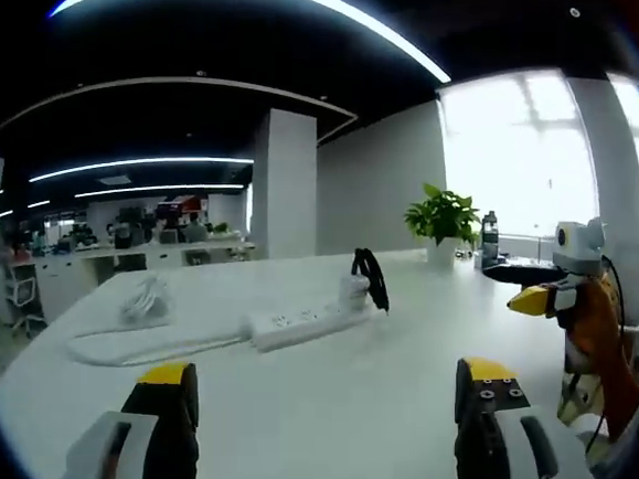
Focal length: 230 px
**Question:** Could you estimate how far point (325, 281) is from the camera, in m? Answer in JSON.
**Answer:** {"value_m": 0.66}

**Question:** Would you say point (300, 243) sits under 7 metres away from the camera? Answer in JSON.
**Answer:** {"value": true}

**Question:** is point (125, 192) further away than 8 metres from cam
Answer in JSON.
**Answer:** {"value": false}

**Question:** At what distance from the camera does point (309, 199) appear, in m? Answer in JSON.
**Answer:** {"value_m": 3.60}

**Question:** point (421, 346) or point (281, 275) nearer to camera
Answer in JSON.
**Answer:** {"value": "point (421, 346)"}

